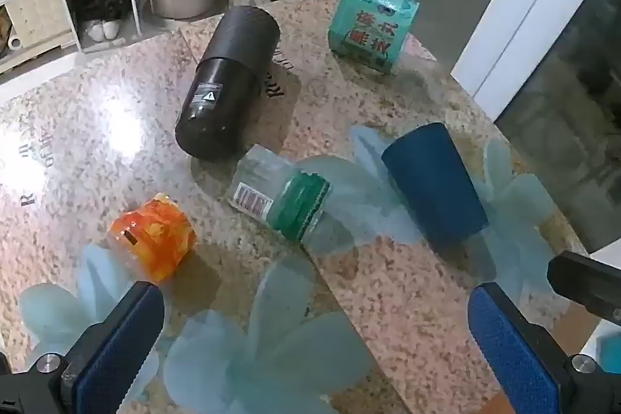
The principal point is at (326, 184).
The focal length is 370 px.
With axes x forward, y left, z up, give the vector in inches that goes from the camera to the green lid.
(11.8, 0.6, -0.4)
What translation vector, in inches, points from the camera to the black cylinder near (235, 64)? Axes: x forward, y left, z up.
(13.6, 3.4, 4.6)
